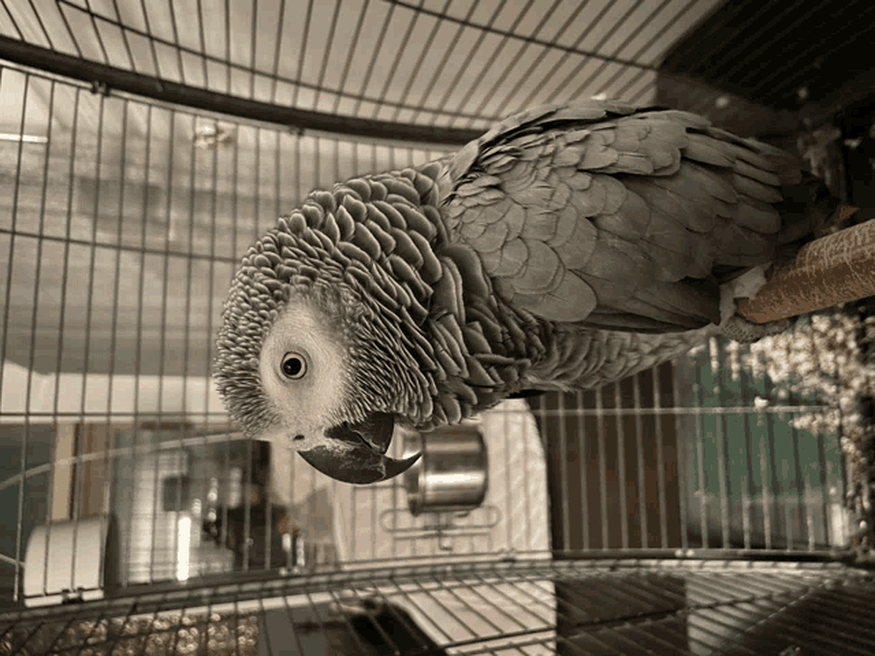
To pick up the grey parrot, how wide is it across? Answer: ~10.1 centimetres
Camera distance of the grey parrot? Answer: ~29.7 centimetres
